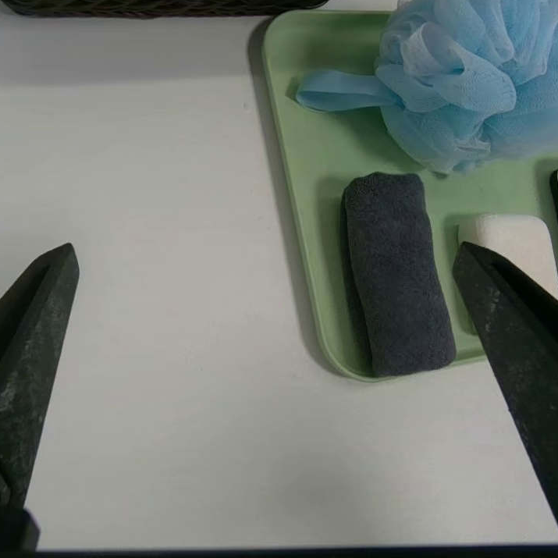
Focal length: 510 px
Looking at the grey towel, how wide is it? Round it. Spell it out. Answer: Five centimetres
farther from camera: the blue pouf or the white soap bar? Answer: The white soap bar
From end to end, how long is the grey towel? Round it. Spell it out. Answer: Thirteen centimetres
